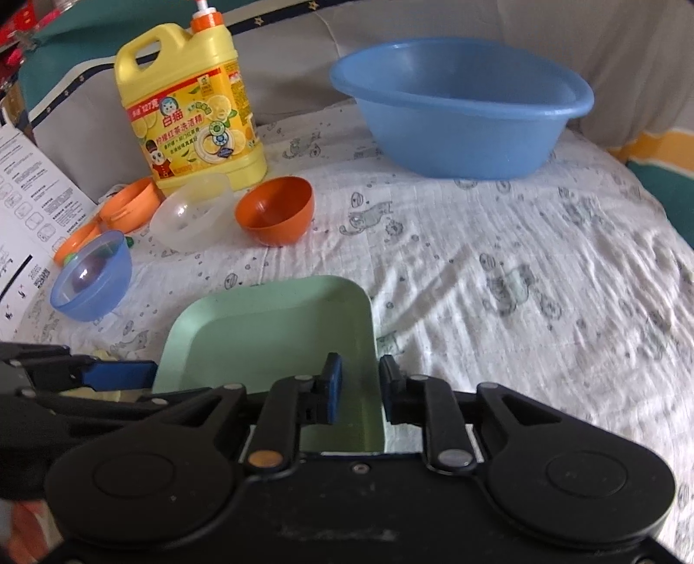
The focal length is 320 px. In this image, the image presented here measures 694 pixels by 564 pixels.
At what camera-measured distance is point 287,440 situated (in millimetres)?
62

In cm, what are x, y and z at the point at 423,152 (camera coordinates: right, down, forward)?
(5.7, -12.0, 26.6)

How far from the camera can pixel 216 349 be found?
0.182m

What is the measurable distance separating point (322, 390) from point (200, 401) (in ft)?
0.131

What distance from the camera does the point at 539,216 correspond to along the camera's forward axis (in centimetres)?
23.6

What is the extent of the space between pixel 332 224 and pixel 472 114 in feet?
0.470

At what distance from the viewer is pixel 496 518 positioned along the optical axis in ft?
0.128

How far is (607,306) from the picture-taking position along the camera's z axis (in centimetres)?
16.8

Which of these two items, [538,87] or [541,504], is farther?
[538,87]

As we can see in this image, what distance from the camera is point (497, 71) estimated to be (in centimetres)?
32.5

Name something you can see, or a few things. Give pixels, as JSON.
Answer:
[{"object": "white printed sheet", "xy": [31, 208]}]

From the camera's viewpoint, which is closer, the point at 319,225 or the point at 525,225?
the point at 525,225

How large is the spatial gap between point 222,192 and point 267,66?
0.241 meters

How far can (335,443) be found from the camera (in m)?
0.136

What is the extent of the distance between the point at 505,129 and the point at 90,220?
1.985 ft

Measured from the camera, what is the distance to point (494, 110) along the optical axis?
18.7 centimetres

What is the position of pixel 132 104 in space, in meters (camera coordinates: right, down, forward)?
(-0.259, -0.208, 0.255)

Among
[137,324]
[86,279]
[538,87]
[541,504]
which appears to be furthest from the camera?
[538,87]
